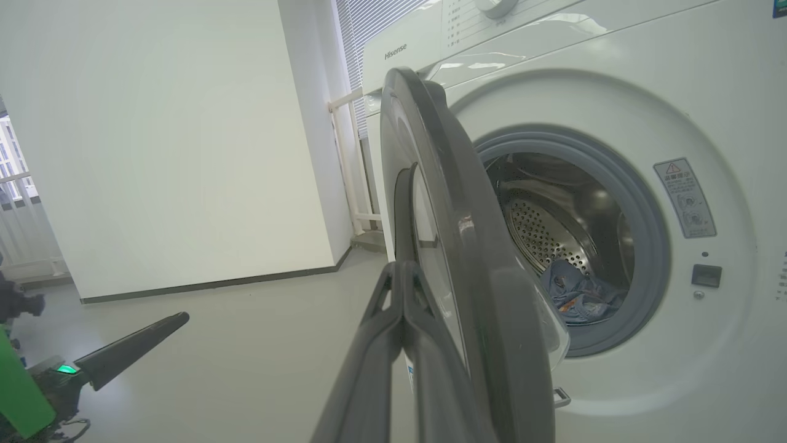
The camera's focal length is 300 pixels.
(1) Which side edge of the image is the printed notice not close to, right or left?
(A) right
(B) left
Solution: (B) left
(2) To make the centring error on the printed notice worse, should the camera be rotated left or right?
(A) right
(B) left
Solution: (B) left
